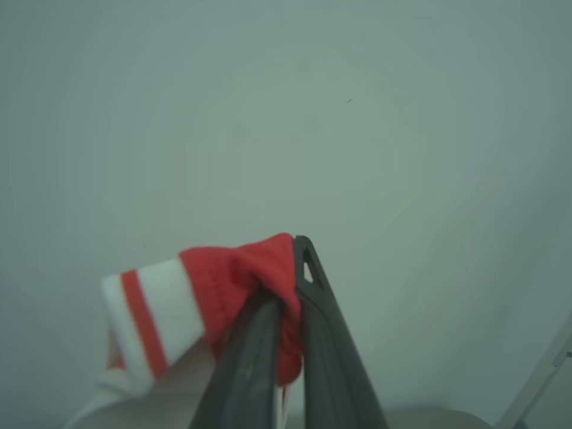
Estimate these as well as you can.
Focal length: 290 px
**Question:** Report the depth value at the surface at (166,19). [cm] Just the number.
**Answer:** 30.3

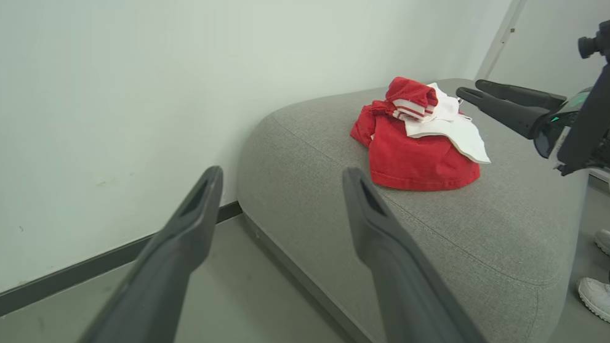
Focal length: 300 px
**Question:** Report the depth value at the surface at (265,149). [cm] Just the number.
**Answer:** 55.4

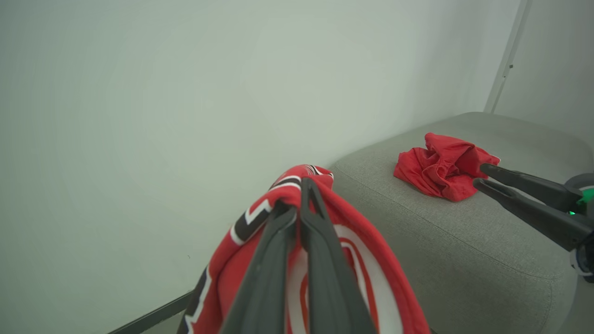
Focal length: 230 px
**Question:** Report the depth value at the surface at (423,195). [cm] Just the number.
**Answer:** 48.6

